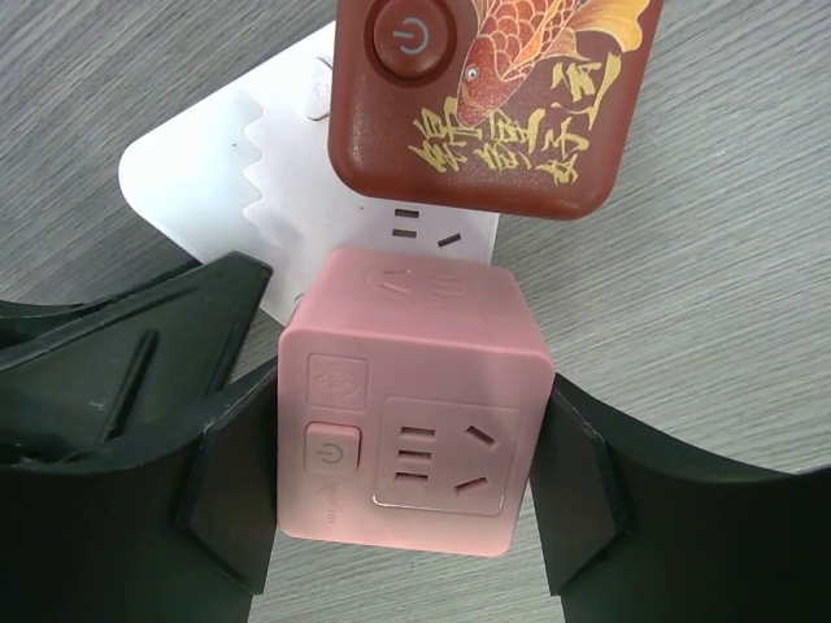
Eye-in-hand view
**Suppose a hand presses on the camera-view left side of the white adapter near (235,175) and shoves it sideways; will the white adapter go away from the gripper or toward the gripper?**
toward the gripper

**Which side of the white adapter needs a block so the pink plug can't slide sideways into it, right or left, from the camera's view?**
right

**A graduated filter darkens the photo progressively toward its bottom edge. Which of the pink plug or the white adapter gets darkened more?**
the pink plug

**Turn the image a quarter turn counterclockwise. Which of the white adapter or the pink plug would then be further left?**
the white adapter

